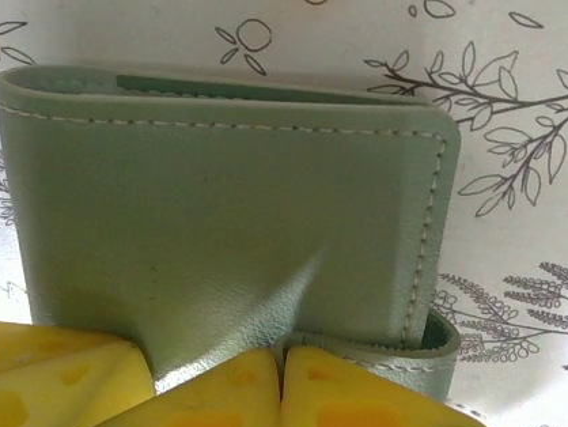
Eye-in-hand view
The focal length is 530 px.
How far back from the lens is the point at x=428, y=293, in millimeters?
roughly 90 mm
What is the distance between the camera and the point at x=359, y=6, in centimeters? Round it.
roughly 9 cm
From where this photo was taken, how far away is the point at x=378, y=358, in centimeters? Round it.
roughly 9 cm
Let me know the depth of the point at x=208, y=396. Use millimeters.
roughly 75 mm
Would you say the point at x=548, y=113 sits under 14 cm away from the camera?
yes
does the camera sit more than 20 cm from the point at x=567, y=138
no
